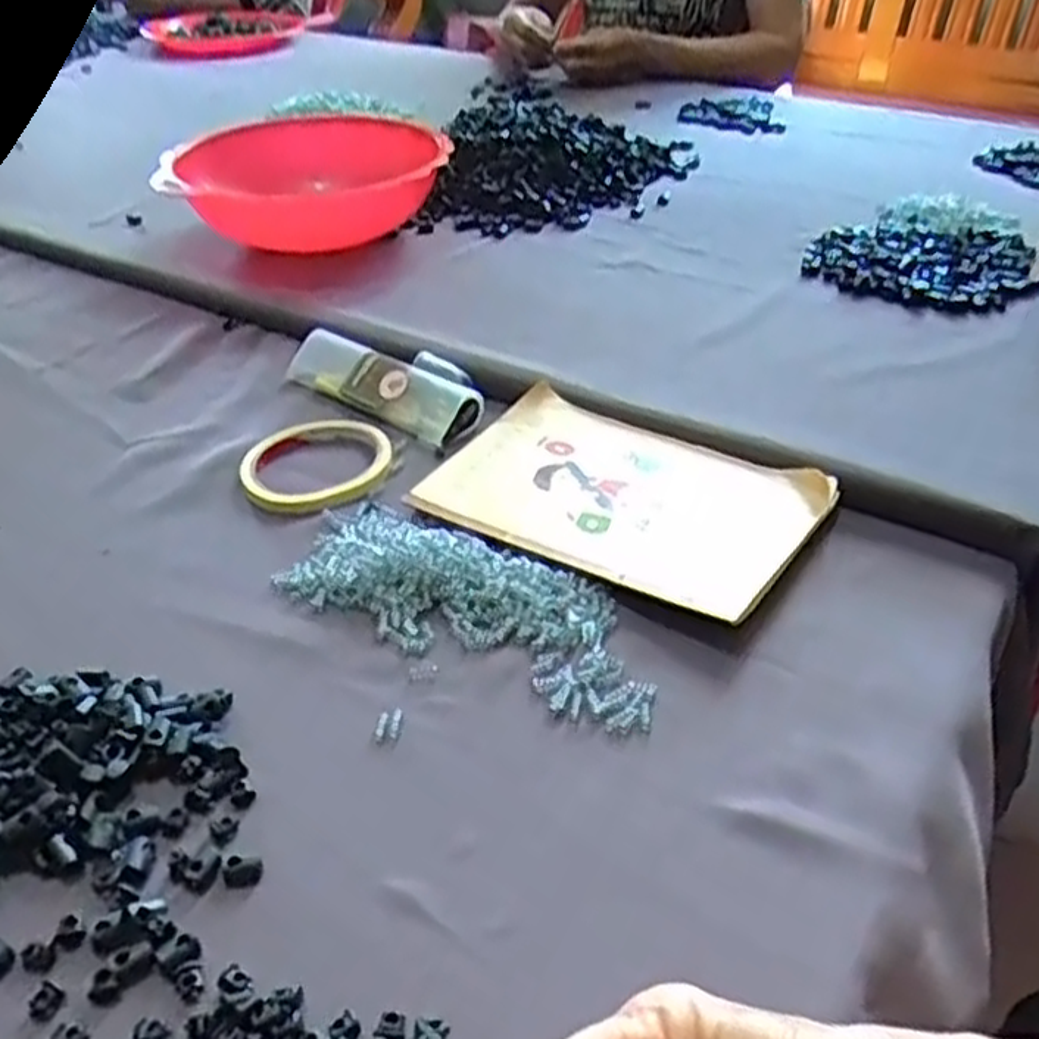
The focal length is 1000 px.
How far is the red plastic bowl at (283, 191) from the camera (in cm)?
94.3
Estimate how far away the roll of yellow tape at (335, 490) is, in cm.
62.5
